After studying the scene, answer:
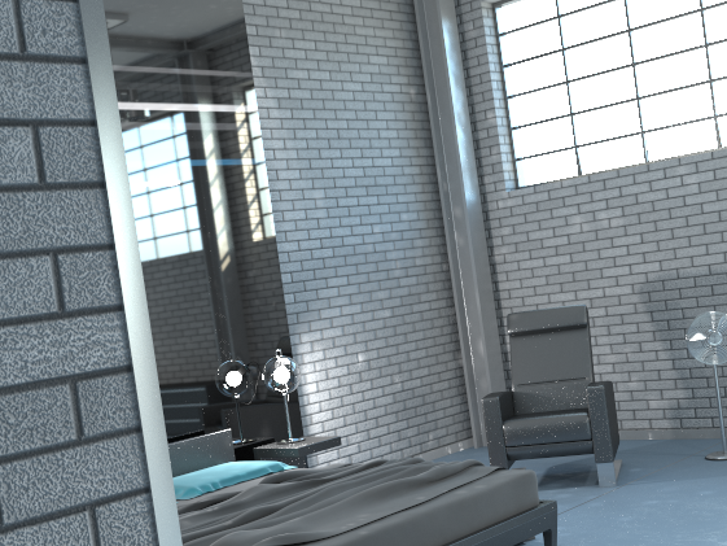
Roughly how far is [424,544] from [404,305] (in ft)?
13.6

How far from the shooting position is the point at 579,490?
23.2 ft

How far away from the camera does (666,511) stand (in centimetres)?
624

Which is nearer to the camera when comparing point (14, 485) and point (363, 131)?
point (14, 485)

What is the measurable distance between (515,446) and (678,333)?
190 centimetres

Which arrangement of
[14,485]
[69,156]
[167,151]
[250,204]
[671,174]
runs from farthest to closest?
[671,174], [250,204], [167,151], [69,156], [14,485]

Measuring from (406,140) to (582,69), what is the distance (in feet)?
4.68

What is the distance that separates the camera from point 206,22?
7491 millimetres

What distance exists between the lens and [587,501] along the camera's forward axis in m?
6.76

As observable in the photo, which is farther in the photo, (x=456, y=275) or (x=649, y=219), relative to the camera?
(x=456, y=275)

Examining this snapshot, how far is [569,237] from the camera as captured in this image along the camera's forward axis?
353 inches

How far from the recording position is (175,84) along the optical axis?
23.7 feet

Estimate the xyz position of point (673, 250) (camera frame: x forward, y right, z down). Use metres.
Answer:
(8.43, 2.20, -0.15)

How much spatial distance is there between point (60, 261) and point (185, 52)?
246 inches

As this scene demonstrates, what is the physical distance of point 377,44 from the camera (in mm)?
9057

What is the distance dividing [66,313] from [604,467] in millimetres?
6201

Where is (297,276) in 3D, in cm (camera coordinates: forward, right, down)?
(808, -47, 3)

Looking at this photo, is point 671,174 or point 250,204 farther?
point 671,174

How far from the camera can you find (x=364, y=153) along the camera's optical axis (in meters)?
8.79

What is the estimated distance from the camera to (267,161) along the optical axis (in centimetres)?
799

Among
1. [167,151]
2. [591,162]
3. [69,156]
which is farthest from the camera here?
[591,162]

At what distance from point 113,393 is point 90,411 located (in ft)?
0.13

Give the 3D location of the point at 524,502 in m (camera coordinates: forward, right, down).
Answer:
(5.51, 0.77, 1.10)
